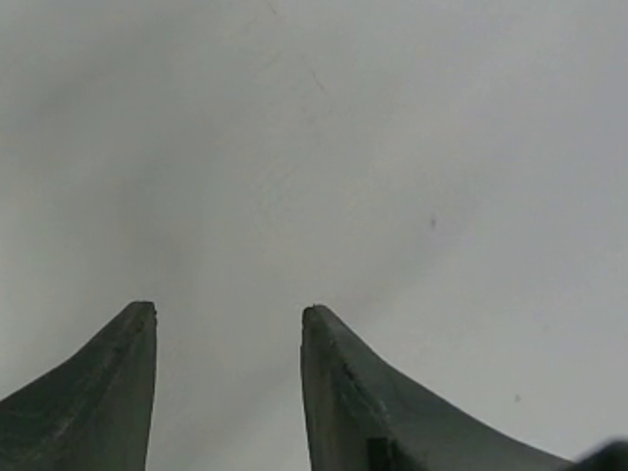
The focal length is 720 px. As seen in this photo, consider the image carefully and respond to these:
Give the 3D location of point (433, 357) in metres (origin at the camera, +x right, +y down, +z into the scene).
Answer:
(0.050, 0.052, 0.316)

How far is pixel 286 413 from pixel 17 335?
0.109 m

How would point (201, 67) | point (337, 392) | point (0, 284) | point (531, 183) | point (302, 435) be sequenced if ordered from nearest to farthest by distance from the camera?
1. point (337, 392)
2. point (0, 284)
3. point (201, 67)
4. point (302, 435)
5. point (531, 183)

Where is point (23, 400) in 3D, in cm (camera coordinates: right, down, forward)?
(-3.8, 2.1, 9.0)

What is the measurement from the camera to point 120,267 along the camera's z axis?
254mm

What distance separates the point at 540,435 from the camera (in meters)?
0.345

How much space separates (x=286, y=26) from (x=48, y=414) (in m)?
0.214

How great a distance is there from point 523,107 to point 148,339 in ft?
0.784

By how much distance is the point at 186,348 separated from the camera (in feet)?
0.879

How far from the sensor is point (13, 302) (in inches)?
9.43

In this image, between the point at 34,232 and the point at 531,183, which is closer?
the point at 34,232

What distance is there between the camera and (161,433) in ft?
0.876

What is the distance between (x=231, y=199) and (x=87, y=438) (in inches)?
7.63

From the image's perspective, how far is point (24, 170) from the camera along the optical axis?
0.237 m

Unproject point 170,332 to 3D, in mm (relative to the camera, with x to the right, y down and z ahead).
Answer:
(-54, 36, 264)

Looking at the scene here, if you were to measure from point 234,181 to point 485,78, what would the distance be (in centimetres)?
11.9

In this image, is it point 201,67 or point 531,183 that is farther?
point 531,183

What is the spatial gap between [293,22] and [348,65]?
0.091 feet

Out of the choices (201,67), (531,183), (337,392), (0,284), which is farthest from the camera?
(531,183)

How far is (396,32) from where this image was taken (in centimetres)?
29.2

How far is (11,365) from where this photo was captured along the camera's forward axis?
24.1 cm

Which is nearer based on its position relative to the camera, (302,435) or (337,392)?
(337,392)

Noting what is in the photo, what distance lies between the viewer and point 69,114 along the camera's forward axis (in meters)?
0.241
